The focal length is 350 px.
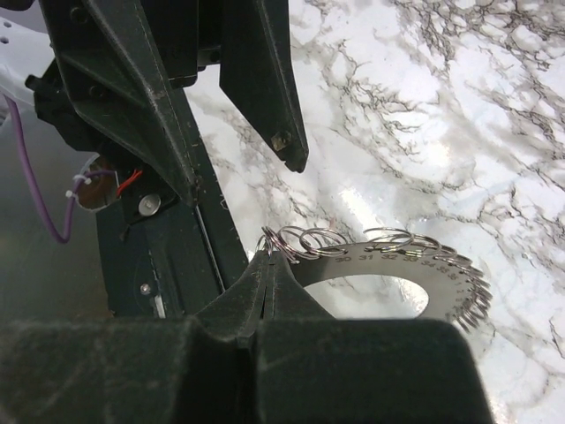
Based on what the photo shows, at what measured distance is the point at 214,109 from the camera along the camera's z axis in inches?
18.09

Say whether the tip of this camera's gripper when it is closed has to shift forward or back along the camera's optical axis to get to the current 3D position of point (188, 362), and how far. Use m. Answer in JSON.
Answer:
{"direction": "back", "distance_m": 0.112}

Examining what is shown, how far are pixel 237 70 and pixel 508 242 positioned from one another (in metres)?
0.258

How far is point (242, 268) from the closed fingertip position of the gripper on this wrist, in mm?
207

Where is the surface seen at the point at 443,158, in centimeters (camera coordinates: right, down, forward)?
(15.3, -5.3, 33.3)

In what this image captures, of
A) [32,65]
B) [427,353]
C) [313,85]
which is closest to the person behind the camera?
[427,353]

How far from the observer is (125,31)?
109 millimetres

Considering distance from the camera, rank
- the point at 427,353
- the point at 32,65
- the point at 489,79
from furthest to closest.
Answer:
the point at 489,79, the point at 32,65, the point at 427,353

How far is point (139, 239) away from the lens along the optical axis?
398 mm

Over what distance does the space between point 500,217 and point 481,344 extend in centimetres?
10.8

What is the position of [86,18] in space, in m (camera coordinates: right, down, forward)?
(-0.075, -0.074, 0.129)

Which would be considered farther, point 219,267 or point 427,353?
point 219,267

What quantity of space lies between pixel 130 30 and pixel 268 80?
5.4 centimetres

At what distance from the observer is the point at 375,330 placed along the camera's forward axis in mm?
34

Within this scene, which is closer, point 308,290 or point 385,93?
point 308,290

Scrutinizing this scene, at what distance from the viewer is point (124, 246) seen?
40.0 centimetres

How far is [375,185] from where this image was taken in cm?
34.2

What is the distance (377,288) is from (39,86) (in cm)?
35.7

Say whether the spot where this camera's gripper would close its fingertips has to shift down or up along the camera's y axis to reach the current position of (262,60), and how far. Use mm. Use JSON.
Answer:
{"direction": "up", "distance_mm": 83}

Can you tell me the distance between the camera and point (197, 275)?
0.361 m

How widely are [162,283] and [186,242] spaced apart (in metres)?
0.049

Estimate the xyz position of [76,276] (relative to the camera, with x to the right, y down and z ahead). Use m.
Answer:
(-0.245, 0.074, 0.404)

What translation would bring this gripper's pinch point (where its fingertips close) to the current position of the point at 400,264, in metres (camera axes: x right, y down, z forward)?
(0.059, 0.003, 0.008)

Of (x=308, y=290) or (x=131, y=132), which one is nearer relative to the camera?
(x=131, y=132)

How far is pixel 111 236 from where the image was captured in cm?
41.4

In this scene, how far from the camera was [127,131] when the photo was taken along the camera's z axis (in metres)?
0.145
